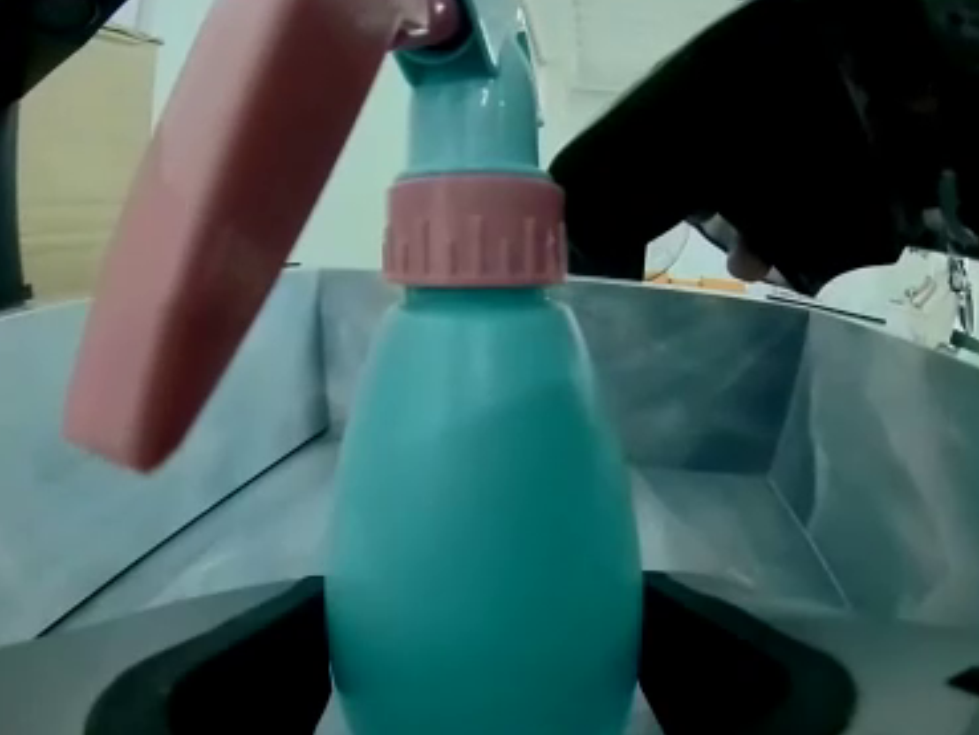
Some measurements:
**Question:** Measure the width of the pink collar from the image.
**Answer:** 0.7 inches

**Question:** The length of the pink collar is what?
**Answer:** 1.1 inches

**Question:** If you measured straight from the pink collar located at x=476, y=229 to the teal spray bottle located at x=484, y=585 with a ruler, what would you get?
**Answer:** 2.1 inches

